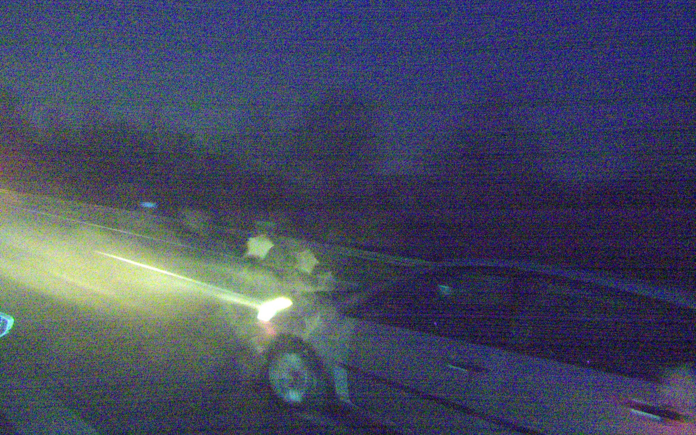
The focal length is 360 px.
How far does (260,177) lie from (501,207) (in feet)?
52.8

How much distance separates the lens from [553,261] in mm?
17771

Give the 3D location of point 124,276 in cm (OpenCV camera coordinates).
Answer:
(-452, 95, 719)

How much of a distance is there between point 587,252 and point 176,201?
2670cm

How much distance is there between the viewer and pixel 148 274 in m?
7.72

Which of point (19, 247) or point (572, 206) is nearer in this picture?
point (19, 247)

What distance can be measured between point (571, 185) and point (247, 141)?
22.3m

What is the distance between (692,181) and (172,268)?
1675cm

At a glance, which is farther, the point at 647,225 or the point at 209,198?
the point at 209,198

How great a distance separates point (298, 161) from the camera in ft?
73.3

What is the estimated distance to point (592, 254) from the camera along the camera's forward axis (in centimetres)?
1609

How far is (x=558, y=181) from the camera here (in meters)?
17.7

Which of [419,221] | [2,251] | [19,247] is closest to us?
[2,251]

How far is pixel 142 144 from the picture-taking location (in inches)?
1264

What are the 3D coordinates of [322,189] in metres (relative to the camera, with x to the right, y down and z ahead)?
(-1.69, -2.22, 22.06)

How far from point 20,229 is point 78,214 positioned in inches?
558

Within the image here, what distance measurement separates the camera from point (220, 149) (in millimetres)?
27473

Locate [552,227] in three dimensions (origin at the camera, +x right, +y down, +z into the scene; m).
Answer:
(10.28, -0.01, 18.13)

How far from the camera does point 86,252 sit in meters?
9.03

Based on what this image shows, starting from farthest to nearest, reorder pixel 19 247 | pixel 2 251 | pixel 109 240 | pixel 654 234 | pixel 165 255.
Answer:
1. pixel 654 234
2. pixel 109 240
3. pixel 165 255
4. pixel 19 247
5. pixel 2 251

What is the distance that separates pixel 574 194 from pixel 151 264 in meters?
18.5

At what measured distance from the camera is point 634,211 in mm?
15341
